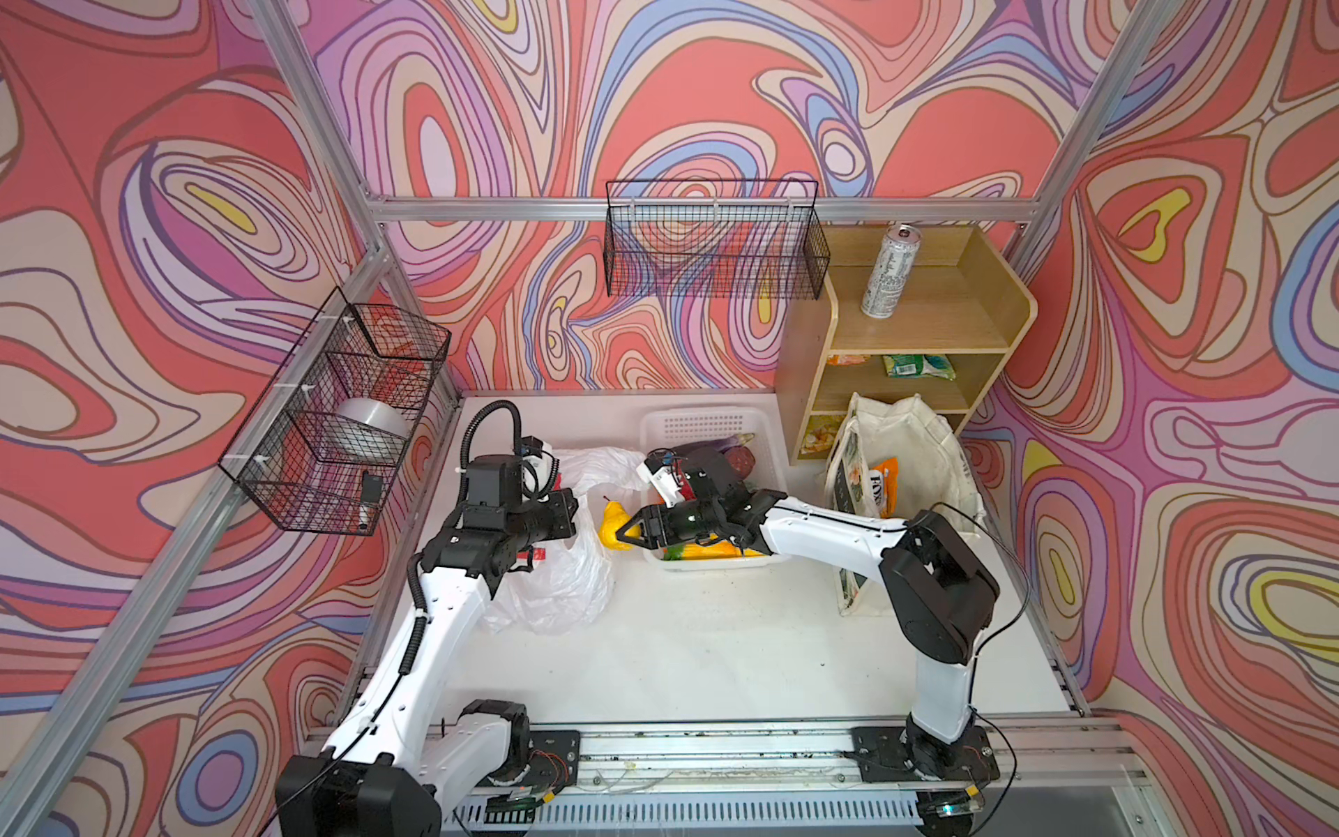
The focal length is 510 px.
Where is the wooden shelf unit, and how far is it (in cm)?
(827, 353), 86.4 cm
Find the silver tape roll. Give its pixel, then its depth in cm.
(378, 413), 74.9 cm
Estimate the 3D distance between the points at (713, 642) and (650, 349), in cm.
66.2
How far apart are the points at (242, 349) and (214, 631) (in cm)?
35.1
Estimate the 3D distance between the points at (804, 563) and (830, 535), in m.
0.390
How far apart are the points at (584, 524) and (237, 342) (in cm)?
50.9
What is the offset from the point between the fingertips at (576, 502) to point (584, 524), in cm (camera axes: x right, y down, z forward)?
1.6, 3.2, -2.3
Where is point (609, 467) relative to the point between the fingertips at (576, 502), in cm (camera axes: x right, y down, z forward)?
4.8, -5.3, 3.7
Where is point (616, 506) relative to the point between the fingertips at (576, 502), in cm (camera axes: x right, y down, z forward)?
5.6, 1.3, 6.0
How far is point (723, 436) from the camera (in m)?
1.098
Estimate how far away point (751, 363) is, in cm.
123.9
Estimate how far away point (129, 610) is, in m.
0.510
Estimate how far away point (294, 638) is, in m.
0.749
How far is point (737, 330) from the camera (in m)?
1.167
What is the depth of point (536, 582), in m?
0.734
